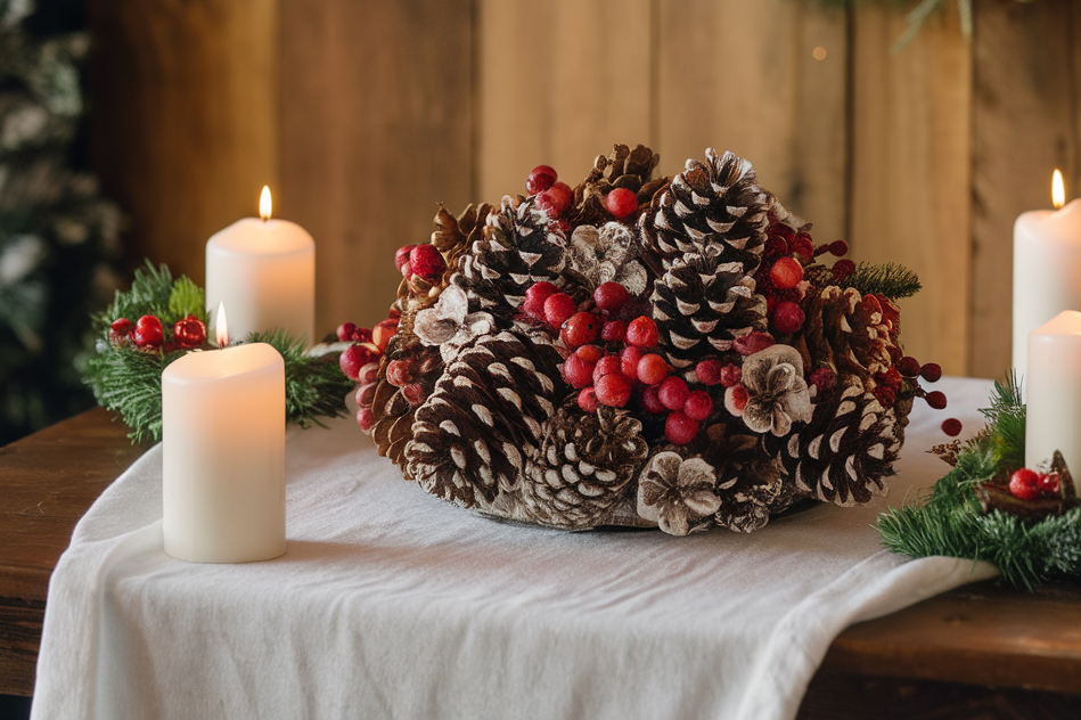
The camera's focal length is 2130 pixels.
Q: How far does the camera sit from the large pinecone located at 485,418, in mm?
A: The distance from the camera to the large pinecone located at 485,418 is 1202 mm.
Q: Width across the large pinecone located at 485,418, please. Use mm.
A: Measured across, the large pinecone located at 485,418 comes to 66 mm.
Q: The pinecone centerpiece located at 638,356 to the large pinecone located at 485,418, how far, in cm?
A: The distance from the pinecone centerpiece located at 638,356 to the large pinecone located at 485,418 is 9 cm.
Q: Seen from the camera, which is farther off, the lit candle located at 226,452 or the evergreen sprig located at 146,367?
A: Seen from the camera, of the lit candle located at 226,452 and the evergreen sprig located at 146,367 the further one is the evergreen sprig.
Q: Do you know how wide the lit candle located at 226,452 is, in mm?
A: In reality, the lit candle located at 226,452 is 64 mm wide.
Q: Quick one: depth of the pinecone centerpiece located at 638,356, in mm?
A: In this image, the depth of the pinecone centerpiece located at 638,356 is roughly 1203 mm.
